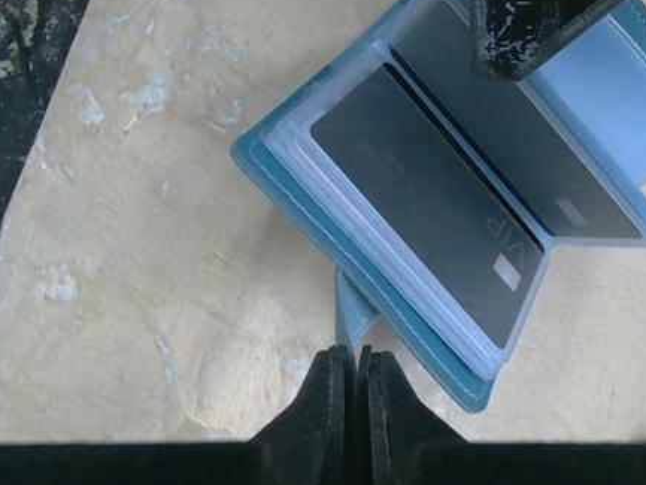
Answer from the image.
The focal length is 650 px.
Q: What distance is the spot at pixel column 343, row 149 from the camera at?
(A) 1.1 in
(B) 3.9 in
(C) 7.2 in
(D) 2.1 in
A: (C)
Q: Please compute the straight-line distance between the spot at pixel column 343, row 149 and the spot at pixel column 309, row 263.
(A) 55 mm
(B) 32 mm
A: (A)
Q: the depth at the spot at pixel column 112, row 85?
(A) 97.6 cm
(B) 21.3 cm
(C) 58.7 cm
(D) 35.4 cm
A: (B)
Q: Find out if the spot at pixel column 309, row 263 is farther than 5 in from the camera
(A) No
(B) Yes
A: (B)
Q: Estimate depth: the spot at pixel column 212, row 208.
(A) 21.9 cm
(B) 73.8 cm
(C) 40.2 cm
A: (A)
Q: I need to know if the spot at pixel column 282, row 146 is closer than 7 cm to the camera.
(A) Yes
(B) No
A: (B)
